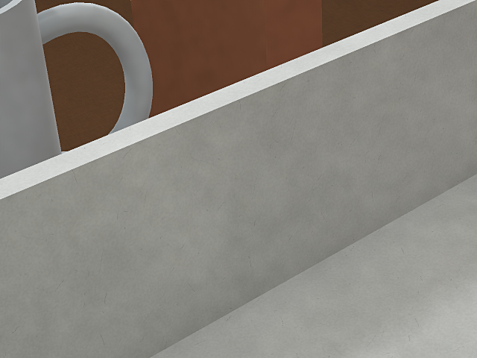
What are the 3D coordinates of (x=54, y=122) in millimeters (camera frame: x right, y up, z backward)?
(-63, 19, -331)

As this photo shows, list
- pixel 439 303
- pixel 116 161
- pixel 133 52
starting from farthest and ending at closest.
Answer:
pixel 133 52, pixel 439 303, pixel 116 161

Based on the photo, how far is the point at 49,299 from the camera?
0.846ft

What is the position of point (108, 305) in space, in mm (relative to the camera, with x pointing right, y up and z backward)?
(-36, -35, -272)

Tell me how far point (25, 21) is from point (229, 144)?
78mm

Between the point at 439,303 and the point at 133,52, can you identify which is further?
the point at 133,52

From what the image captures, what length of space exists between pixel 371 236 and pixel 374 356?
6.2 centimetres

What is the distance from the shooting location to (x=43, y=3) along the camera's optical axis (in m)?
3.041

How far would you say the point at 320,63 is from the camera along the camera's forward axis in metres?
0.292

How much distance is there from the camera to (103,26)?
1.076 ft

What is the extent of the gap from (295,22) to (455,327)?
1030mm

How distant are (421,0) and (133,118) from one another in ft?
8.671

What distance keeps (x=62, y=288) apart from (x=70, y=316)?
0.40 inches

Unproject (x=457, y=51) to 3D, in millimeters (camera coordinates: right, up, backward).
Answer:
(75, 43, -332)

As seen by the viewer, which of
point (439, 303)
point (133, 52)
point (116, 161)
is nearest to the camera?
point (116, 161)

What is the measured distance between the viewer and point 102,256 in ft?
0.866

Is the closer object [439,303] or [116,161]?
[116,161]

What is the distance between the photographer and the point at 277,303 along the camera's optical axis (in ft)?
1.017

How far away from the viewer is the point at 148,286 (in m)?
0.280

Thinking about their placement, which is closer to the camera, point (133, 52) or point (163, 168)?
point (163, 168)

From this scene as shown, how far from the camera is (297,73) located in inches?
11.29

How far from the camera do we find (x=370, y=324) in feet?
0.979

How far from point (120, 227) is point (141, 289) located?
24 mm
